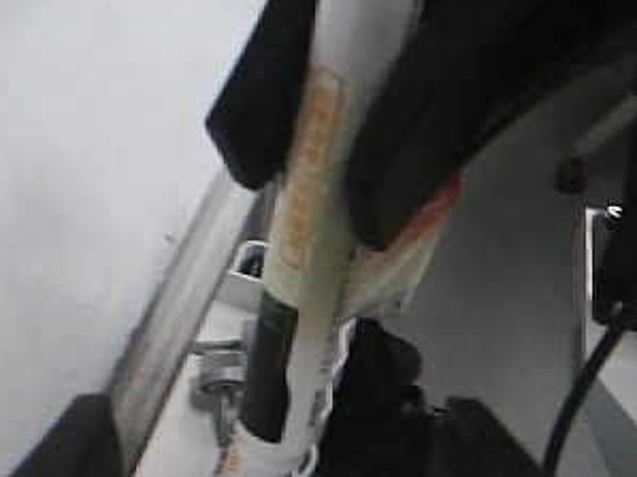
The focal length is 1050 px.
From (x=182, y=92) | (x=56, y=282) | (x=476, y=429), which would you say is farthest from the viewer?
(x=182, y=92)

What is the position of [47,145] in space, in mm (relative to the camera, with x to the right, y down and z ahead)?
(-86, -29, 329)

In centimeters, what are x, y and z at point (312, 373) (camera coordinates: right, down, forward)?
(-0.1, 2.3, 17.8)

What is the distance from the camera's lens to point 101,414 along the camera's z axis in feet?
0.340

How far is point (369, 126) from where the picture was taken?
0.489ft

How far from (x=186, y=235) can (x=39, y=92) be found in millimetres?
71

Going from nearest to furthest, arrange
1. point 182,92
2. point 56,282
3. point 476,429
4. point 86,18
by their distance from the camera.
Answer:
point 476,429 < point 56,282 < point 86,18 < point 182,92

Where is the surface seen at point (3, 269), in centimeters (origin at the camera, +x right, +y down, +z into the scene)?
(-9.0, 0.9, 29.9)

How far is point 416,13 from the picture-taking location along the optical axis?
150mm

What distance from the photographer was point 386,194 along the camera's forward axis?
0.149 m

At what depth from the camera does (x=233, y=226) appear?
14.93 inches

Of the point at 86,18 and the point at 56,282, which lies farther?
the point at 86,18

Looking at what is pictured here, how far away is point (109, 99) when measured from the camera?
1.187 feet

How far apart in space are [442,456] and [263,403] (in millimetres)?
78

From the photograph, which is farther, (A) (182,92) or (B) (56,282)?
(A) (182,92)

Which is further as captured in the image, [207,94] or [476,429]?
[207,94]

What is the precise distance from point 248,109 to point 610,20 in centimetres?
5.9

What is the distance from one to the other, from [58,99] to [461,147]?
0.215 meters

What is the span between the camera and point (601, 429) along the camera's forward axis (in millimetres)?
499

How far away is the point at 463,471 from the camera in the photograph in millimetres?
99

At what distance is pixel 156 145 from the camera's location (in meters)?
0.373

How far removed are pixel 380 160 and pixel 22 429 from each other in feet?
0.579

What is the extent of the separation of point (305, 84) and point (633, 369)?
372 millimetres
